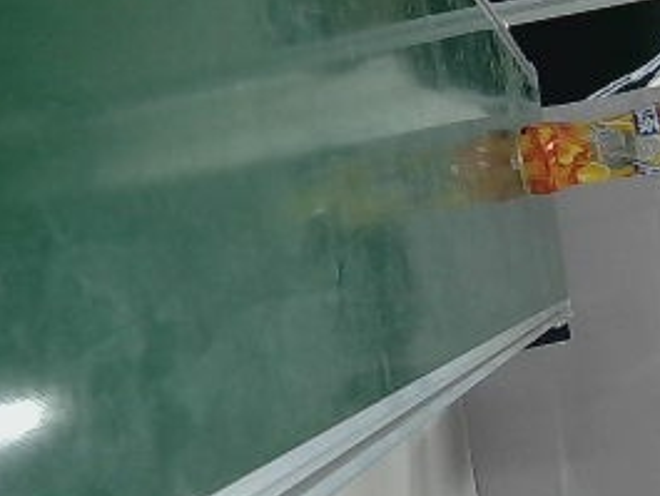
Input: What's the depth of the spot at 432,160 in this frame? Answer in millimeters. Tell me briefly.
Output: Approximately 619mm.
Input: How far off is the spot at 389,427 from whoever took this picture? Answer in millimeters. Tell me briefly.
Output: 424mm from the camera.
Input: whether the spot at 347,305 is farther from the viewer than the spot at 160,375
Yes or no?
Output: Yes.
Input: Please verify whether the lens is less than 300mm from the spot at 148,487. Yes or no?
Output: Yes.
